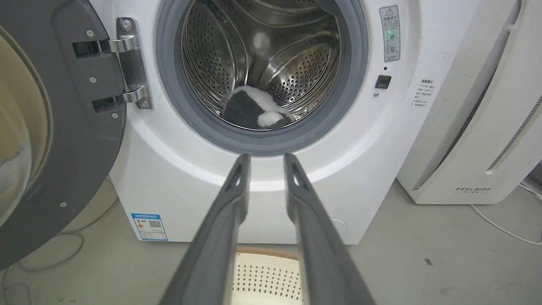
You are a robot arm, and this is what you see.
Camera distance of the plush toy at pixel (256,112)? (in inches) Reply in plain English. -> It's about 21.2 inches away.
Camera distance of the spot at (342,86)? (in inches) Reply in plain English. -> It's about 14.7 inches away.
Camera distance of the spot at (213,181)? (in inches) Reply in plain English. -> It's about 17.8 inches away.
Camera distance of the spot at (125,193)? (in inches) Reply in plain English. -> It's about 18.1 inches away.
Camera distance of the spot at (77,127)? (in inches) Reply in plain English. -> It's about 11.0 inches away.
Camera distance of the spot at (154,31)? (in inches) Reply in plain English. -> It's about 12.1 inches away.
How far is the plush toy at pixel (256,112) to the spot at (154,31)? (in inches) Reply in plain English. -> Straight line: 11.0 inches.
